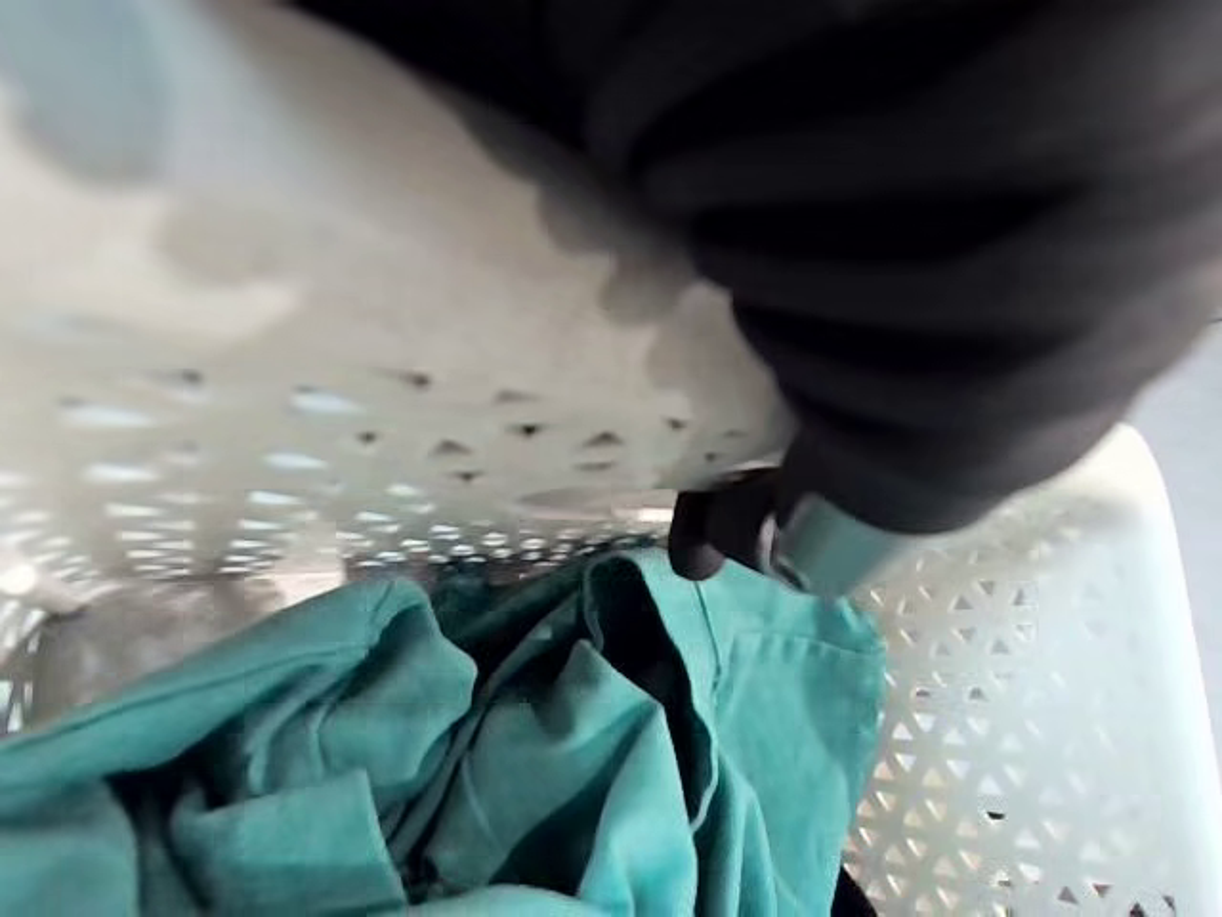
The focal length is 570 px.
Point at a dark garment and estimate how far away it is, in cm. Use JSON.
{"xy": [948, 201], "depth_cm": 3.9}
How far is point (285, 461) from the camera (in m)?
0.071
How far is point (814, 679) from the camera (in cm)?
20.0
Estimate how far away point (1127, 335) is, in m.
0.043
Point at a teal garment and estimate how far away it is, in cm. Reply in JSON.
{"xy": [608, 736], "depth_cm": 12.1}
